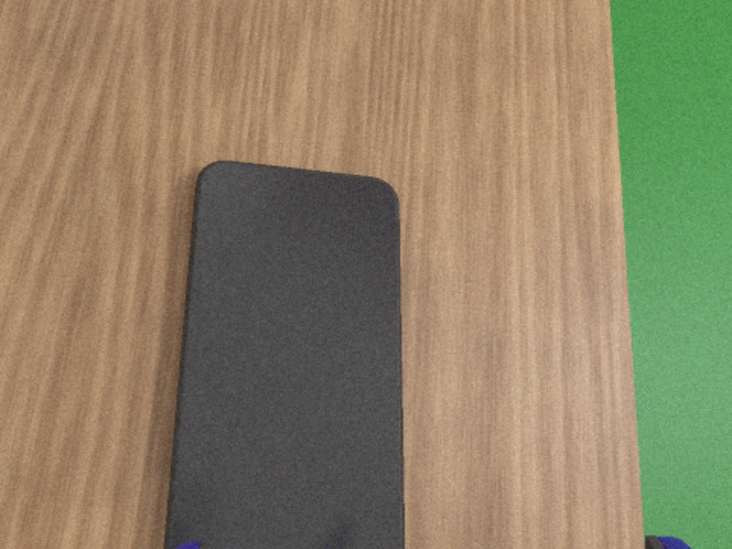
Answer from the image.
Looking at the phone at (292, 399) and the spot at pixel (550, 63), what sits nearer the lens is the phone at (292, 399).
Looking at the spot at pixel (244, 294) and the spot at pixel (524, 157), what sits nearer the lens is the spot at pixel (244, 294).
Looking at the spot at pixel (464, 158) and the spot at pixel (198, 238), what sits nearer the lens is the spot at pixel (198, 238).
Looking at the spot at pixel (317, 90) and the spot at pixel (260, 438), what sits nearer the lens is the spot at pixel (260, 438).
